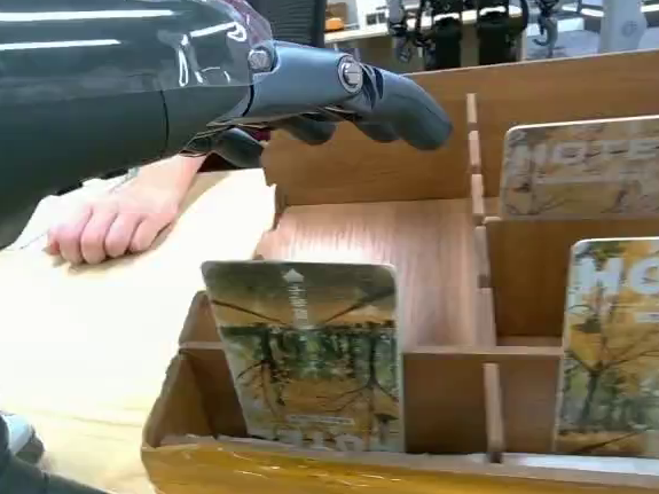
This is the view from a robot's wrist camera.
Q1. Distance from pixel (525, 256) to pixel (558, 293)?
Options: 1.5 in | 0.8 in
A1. 0.8 in

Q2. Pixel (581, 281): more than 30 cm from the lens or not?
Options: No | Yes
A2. No

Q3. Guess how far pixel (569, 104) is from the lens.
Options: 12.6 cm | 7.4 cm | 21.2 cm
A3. 21.2 cm

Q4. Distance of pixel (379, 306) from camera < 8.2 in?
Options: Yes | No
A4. Yes

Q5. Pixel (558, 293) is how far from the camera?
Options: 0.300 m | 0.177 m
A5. 0.177 m

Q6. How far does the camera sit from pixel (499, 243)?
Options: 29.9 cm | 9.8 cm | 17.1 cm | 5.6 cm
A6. 17.1 cm

